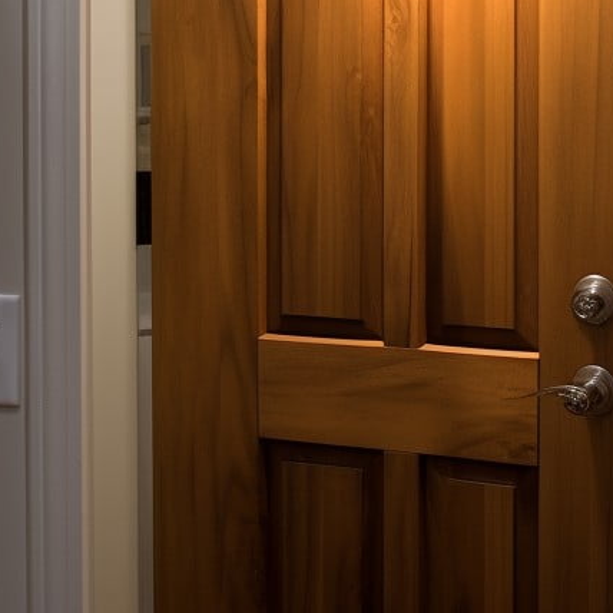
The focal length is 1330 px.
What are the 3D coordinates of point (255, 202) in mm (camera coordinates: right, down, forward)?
(-71, -149, 1943)

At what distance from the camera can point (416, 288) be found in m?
1.88

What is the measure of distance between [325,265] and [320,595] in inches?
19.3

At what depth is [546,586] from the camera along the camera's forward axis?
1.83 m

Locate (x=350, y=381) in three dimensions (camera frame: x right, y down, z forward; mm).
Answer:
(64, 108, 1931)

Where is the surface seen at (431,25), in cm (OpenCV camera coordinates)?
(17, -39, 185)

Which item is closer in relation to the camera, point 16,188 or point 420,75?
point 16,188

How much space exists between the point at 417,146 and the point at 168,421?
568mm

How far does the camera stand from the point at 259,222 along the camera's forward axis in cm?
195

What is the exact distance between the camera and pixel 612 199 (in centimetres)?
174

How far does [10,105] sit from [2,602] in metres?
0.54

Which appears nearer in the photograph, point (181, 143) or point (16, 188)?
point (16, 188)

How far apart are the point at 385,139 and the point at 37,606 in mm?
785

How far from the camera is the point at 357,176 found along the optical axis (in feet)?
6.27

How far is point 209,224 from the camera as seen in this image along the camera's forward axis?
1.98 m

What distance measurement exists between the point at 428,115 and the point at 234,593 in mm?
766

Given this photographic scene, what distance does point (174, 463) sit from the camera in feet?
6.70

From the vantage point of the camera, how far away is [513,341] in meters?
1.84

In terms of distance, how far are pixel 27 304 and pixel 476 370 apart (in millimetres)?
654

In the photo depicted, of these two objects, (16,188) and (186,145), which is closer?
(16,188)

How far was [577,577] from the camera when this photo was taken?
1.81 m
